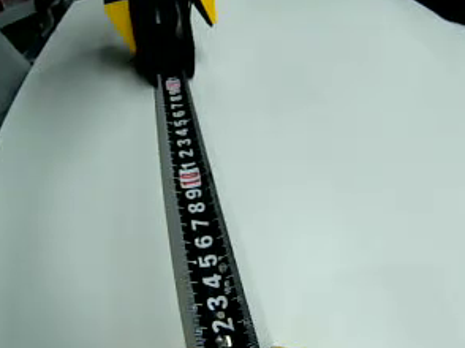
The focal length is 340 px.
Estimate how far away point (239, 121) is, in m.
0.225
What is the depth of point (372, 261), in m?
0.154
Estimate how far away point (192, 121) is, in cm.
21.6
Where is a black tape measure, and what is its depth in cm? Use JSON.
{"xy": [215, 309], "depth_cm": 12.8}
